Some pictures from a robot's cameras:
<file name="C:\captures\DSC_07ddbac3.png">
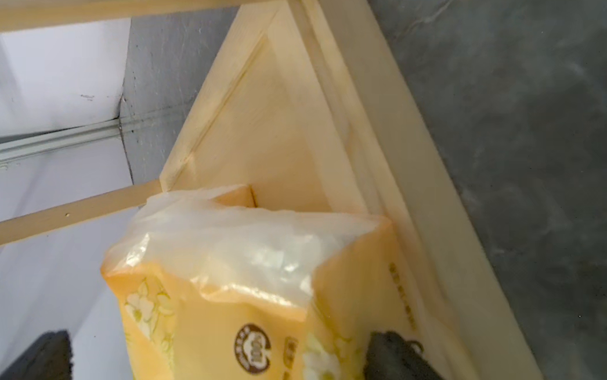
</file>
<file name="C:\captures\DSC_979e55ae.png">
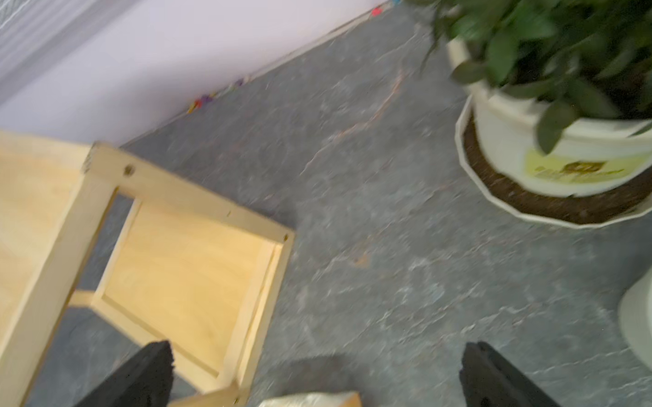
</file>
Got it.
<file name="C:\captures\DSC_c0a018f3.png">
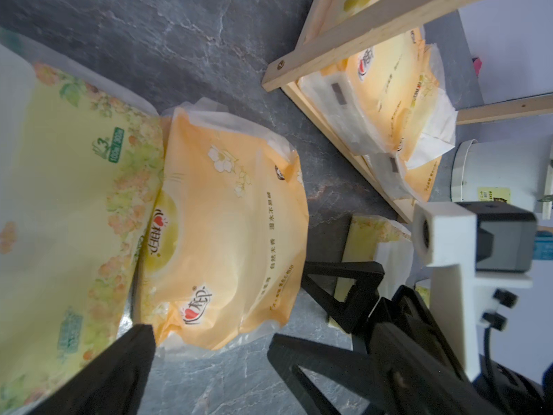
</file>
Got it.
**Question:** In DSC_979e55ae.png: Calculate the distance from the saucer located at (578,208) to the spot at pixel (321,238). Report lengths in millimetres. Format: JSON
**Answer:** {"answer_mm": 231}

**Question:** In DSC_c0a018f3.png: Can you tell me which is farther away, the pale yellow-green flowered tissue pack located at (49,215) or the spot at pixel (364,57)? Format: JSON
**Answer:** {"answer": "spot at pixel (364,57)"}

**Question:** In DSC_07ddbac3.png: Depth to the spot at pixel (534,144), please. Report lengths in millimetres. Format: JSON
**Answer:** {"answer_mm": 104}

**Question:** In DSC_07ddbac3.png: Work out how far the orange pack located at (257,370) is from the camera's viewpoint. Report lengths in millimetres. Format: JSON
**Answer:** {"answer_mm": 107}

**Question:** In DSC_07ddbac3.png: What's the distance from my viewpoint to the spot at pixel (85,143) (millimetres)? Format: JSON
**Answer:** {"answer_mm": 721}

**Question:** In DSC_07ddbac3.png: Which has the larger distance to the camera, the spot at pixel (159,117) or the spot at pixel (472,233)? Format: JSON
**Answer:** {"answer": "spot at pixel (159,117)"}

